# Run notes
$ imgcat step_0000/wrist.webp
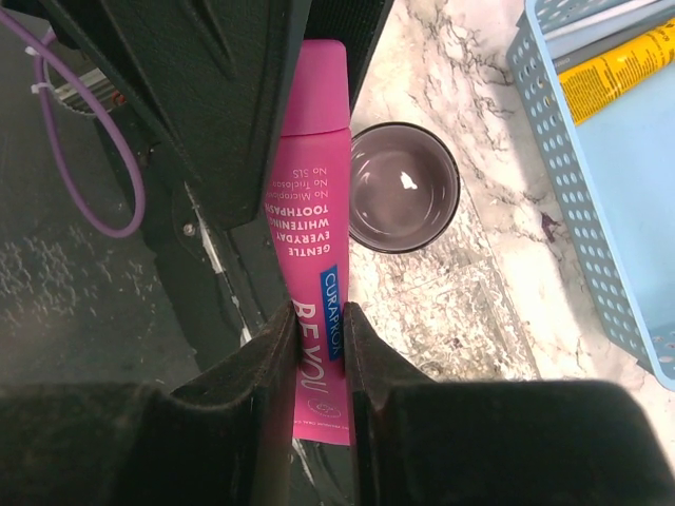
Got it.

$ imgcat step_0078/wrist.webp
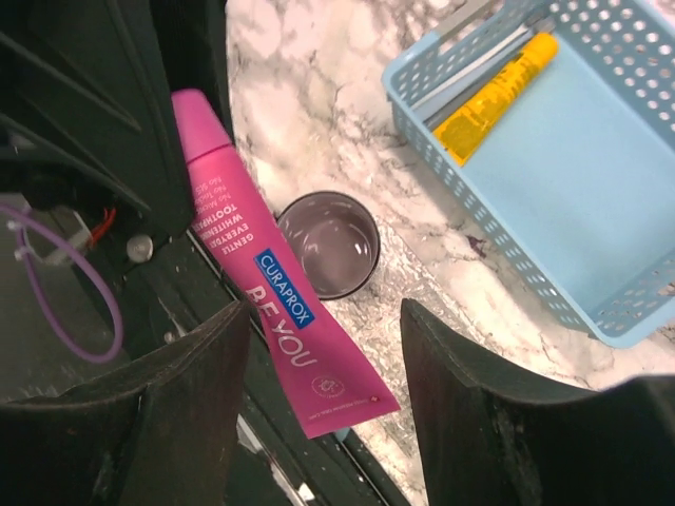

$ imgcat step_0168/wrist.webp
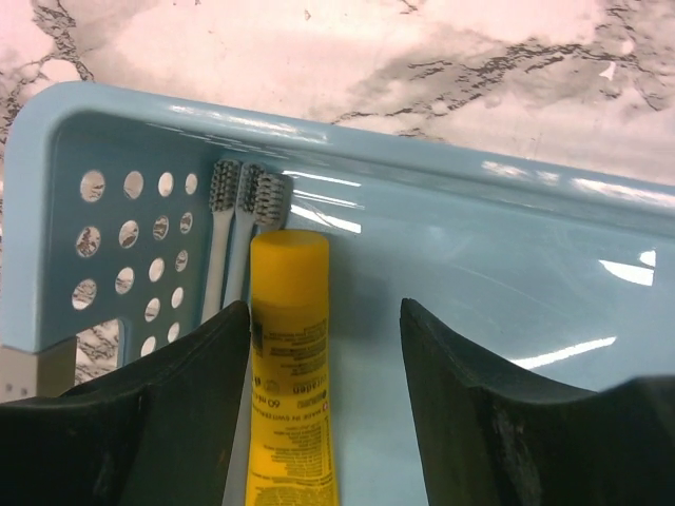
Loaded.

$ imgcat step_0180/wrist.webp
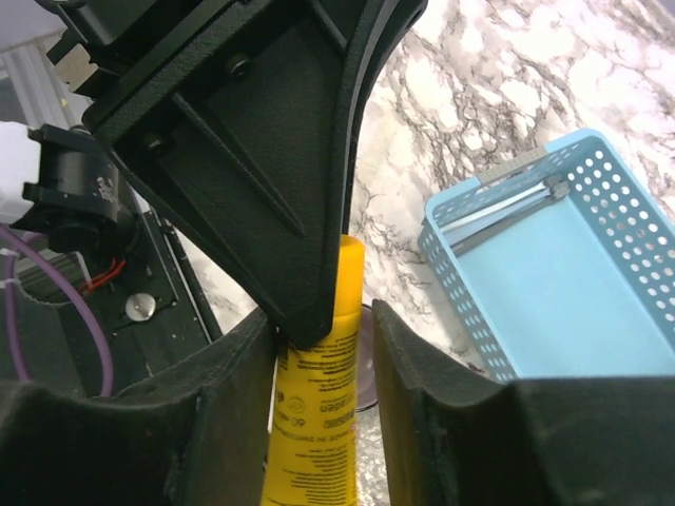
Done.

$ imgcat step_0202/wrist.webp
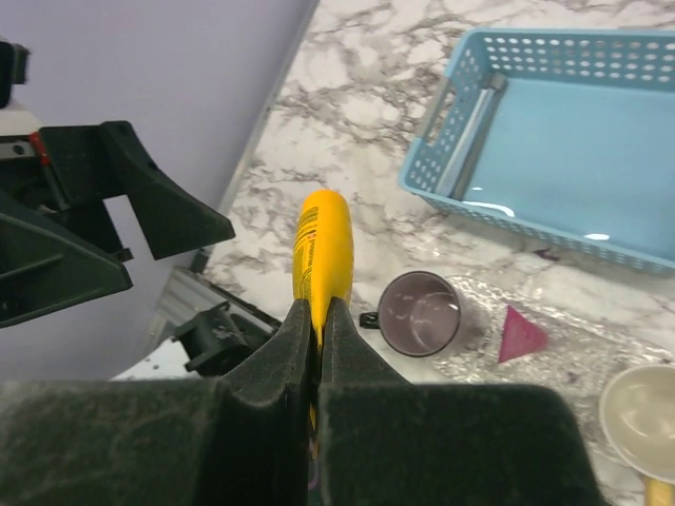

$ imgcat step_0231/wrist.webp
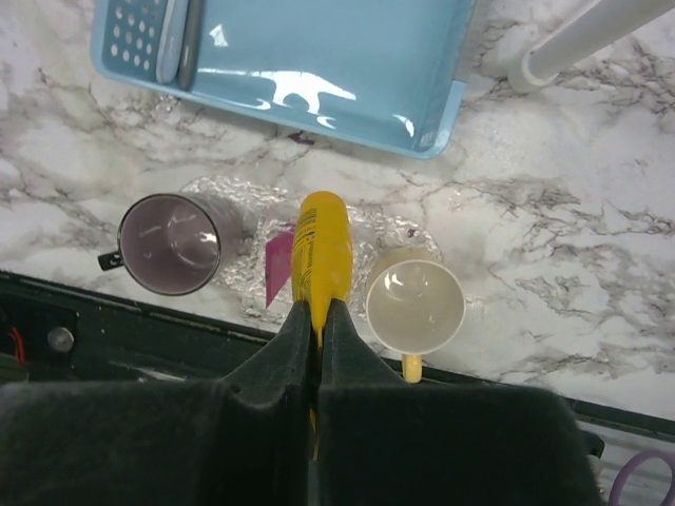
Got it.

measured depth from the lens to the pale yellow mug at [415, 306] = 42 cm
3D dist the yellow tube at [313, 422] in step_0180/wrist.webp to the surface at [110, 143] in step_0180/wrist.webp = 10 cm
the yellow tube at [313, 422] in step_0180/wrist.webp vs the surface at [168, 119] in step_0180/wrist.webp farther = The yellow tube at [313, 422] in step_0180/wrist.webp
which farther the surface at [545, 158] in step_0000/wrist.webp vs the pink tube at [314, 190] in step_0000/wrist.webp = The surface at [545, 158] in step_0000/wrist.webp
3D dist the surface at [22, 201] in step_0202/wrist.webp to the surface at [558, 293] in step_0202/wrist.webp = 47 cm
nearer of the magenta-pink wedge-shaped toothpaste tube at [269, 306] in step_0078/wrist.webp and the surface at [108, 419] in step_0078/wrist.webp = The surface at [108, 419] in step_0078/wrist.webp
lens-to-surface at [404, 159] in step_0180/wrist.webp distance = 49 cm
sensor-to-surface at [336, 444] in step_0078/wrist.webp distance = 40 cm
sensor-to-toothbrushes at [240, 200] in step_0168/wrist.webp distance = 16 cm
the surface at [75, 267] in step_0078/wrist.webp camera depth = 45 cm
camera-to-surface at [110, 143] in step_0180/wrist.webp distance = 10 cm
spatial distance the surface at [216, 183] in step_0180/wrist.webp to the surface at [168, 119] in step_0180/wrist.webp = 2 cm
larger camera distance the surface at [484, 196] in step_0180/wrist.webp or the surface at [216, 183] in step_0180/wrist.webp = The surface at [484, 196] in step_0180/wrist.webp
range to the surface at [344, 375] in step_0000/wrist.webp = 14 cm
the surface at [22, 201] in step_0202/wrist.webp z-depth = 24 cm
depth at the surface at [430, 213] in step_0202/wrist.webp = 54 cm
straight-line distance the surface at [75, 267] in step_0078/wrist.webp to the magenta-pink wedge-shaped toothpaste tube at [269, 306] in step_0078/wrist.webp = 40 cm
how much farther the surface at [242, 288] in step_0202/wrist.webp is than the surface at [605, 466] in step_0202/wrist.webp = 30 cm
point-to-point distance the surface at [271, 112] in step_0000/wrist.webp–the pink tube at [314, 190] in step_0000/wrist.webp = 3 cm
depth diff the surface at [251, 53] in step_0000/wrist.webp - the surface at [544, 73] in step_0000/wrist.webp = -20 cm
